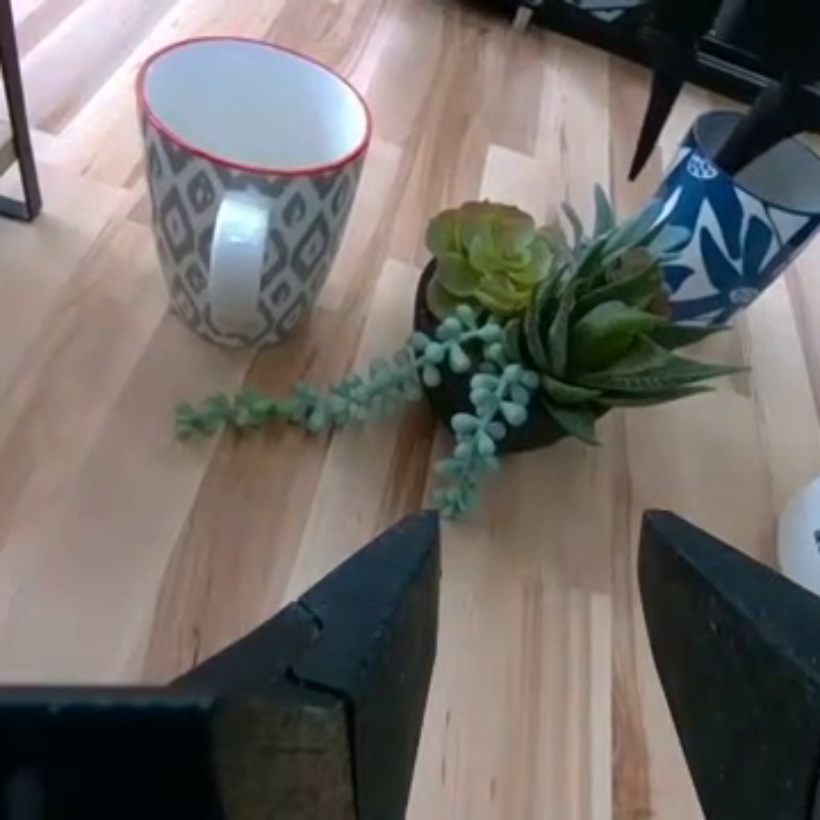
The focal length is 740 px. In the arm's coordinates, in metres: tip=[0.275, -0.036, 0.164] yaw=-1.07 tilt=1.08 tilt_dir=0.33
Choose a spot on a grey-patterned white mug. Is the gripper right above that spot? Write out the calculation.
Grey-patterned white mug: at (253, 117)
Going straight down, the gripper lands at: (358, 812)
Gap right in the image ≈ -0.085 m
Gap up in the image ≈ 0.238 m
Image right, in the arm's axes = (cos(yaw), sin(yaw)) = (cos(-1.07), sin(-1.07)) = (0.480, -0.877)
Image up, in the arm's axes = (-sin(yaw), cos(yaw)) = (0.877, 0.480)
Move = gap right × image right + gap up × image up = -0.085 × (0.480, -0.877) + 0.238 × (0.877, 0.480) = (0.168, 0.189) m
Target = tip + move = (0.275, -0.036) + (0.168, 0.189) = (0.443, 0.153) m
Distance to move = √(0.168² + 0.189²) = 0.253 m
Lined up (within 0.02 m)? 0.253 ≥ 0.02, so no
